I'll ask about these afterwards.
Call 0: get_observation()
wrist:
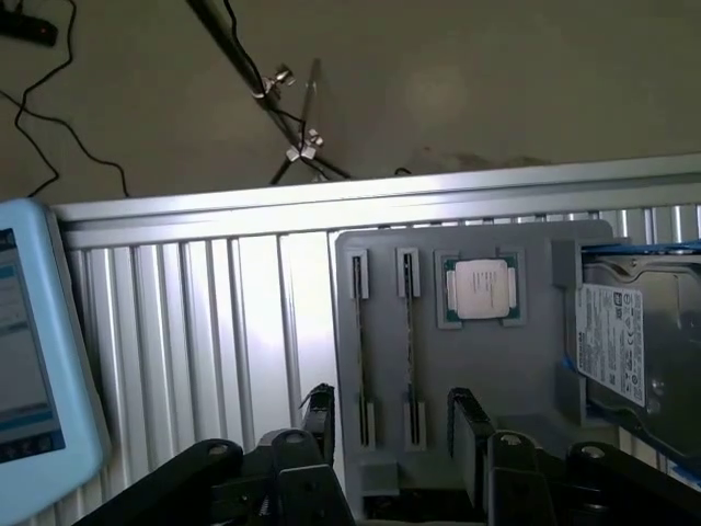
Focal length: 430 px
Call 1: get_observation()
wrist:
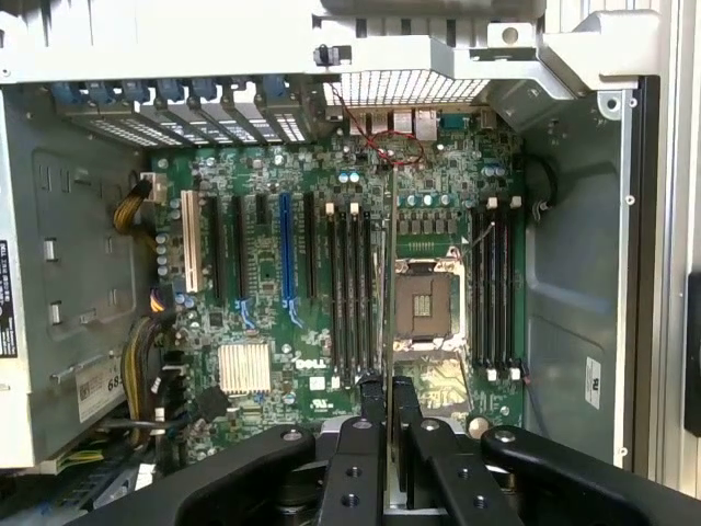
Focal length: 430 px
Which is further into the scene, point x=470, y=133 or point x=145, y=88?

point x=470, y=133

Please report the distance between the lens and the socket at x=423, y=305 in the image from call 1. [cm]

37.7 cm

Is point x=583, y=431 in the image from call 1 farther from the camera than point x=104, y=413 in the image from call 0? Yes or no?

no

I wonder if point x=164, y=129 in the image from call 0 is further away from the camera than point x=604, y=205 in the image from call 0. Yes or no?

yes

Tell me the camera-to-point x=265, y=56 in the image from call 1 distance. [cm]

21.7 cm

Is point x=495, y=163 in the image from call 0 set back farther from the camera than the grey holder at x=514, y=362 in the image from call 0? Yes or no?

yes

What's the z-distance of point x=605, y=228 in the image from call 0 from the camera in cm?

31.7 cm

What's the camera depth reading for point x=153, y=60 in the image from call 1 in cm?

21.6 cm

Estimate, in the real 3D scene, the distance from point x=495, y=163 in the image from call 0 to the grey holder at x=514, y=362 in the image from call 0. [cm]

94.9 cm

